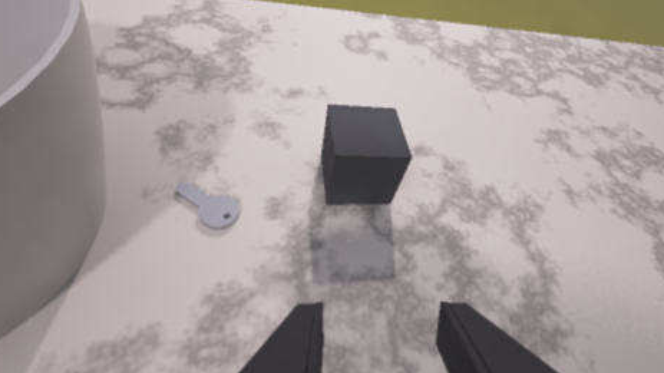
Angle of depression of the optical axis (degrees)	49
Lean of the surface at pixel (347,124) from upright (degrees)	90
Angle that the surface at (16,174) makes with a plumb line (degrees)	15
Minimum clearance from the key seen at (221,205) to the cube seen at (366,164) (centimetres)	5.0
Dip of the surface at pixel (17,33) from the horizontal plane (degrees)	73
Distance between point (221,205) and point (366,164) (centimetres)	8.3
